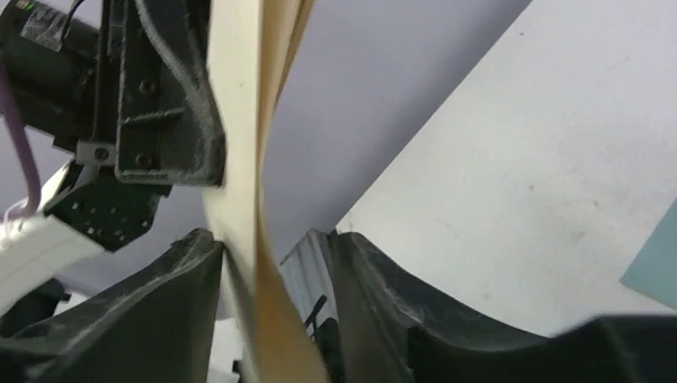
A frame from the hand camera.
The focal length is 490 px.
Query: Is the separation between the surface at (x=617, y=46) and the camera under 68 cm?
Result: Yes.
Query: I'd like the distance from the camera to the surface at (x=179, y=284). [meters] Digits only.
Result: 0.092
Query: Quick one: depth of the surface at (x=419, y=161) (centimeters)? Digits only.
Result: 69.2
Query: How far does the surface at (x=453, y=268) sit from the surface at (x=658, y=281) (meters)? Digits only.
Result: 0.198
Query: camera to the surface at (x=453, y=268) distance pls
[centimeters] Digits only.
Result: 55.5
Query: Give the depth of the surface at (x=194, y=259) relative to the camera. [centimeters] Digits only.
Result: 11.1
